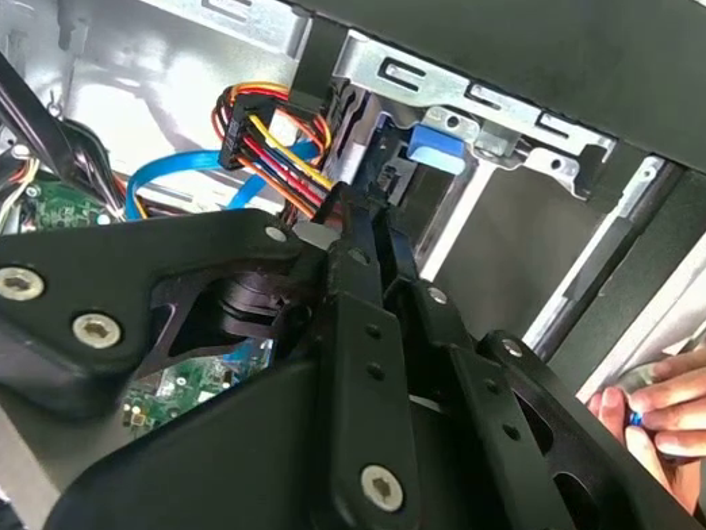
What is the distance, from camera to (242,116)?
6.10 inches

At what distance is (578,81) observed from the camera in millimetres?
140

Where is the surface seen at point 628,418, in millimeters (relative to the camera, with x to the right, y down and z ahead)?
(207, 115, 412)

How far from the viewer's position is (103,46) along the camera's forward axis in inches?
11.10

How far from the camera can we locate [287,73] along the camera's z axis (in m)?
0.30

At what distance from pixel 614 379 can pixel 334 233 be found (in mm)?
383

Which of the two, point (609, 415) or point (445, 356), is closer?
point (445, 356)

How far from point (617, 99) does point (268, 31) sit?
3.64 inches

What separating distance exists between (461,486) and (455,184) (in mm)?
113

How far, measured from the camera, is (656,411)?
0.40m

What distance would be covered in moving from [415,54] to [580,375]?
0.12m

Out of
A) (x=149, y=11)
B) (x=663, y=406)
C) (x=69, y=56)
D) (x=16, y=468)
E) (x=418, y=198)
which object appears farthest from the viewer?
(x=663, y=406)

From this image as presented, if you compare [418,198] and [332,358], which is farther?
[418,198]

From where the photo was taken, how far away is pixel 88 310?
0.07 metres

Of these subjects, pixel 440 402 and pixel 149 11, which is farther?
pixel 149 11

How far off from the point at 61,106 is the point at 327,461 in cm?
24.0

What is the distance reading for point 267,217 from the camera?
11.5 centimetres

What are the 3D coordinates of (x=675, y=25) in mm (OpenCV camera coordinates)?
(80, -60, 134)

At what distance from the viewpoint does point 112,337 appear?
0.07 metres

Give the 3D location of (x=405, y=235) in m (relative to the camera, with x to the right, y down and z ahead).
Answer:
(0.014, -0.008, 0.148)

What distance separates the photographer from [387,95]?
14.2 cm

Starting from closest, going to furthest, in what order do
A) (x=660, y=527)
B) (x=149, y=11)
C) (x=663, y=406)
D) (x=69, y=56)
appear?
(x=660, y=527), (x=69, y=56), (x=149, y=11), (x=663, y=406)

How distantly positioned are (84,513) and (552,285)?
0.17 meters
